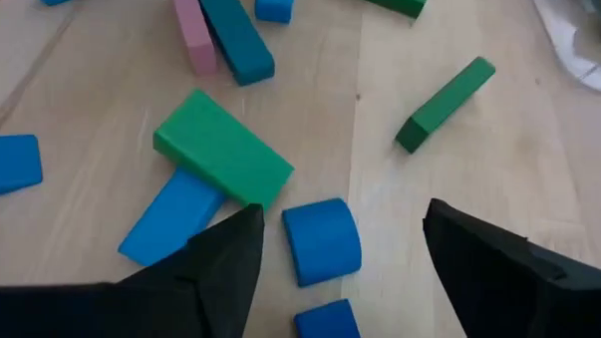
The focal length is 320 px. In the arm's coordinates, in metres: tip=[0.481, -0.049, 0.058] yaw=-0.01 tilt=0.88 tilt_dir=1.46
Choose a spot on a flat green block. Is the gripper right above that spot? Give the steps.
Flat green block: at (223, 149)
Going straight down, the gripper lands at: (325, 249)
Error right in the image ≈ -0.049 m
Error up in the image ≈ 0.041 m
Image right, in the arm's axes = (cos(yaw), sin(yaw)) = (cos(-0.01), sin(-0.01)) = (1.000, -0.010)
Image up, in the arm's axes = (-sin(yaw), cos(yaw)) = (0.010, 1.000)
Move = error right * image right + error up * image up = -0.049 * (1.000, -0.010) + 0.041 * (0.010, 1.000) = (-0.049, 0.041) m
New position = tip + move = (0.481, -0.049) + (-0.049, 0.041) = (0.432, -0.008) m
Distance to move = sqrt((-0.049)^2 + 0.041^2) = 0.064 m
Lined up (within 0.02 m)? 0.064 >= 0.02, so no
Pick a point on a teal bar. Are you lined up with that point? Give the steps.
Teal bar: at (234, 36)
Going straight down, the gripper lands at: (325, 249)
Error right in the image ≈ -0.055 m
Error up in the image ≈ 0.126 m
Image right, in the arm's axes = (cos(yaw), sin(yaw)) = (cos(-0.01), sin(-0.01)) = (1.000, -0.010)
Image up, in the arm's axes = (-sin(yaw), cos(yaw)) = (0.010, 1.000)
Move = error right * image right + error up * image up = -0.055 * (1.000, -0.010) + 0.126 * (0.010, 1.000) = (-0.054, 0.127) m
New position = tip + move = (0.481, -0.049) + (-0.054, 0.127) = (0.427, 0.078) m
Distance to move = sqrt((-0.054)^2 + 0.127^2) = 0.138 m
Lined up (within 0.02 m)? 0.138 >= 0.02, so no
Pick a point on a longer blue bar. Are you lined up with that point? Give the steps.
Longer blue bar: at (170, 219)
Going straight down, the gripper lands at: (325, 249)
Error right in the image ≈ -0.071 m
Error up in the image ≈ 0.011 m
Image right, in the arm's axes = (cos(yaw), sin(yaw)) = (cos(-0.01), sin(-0.01)) = (1.000, -0.010)
Image up, in the arm's axes = (-sin(yaw), cos(yaw)) = (0.010, 1.000)
Move = error right * image right + error up * image up = -0.071 * (1.000, -0.010) + 0.011 * (0.010, 1.000) = (-0.071, 0.012) m
New position = tip + move = (0.481, -0.049) + (-0.071, 0.012) = (0.410, -0.037) m
Distance to move = sqrt((-0.071)^2 + 0.012^2) = 0.072 m
Lined up (within 0.02 m)? 0.072 >= 0.02, so no
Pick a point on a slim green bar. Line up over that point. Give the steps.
Slim green bar: at (447, 103)
Going straight down, the gripper lands at: (325, 249)
Error right in the image ≈ 0.070 m
Error up in the image ≈ 0.083 m
Image right, in the arm's axes = (cos(yaw), sin(yaw)) = (cos(-0.01), sin(-0.01)) = (1.000, -0.010)
Image up, in the arm's axes = (-sin(yaw), cos(yaw)) = (0.010, 1.000)
Move = error right * image right + error up * image up = 0.070 * (1.000, -0.010) + 0.083 * (0.010, 1.000) = (0.071, 0.082) m
New position = tip + move = (0.481, -0.049) + (0.071, 0.082) = (0.552, 0.033) m
Distance to move = sqrt(0.071^2 + 0.082^2) = 0.108 m
Already lined up (within 0.02 m)? 0.108 >= 0.02, so no
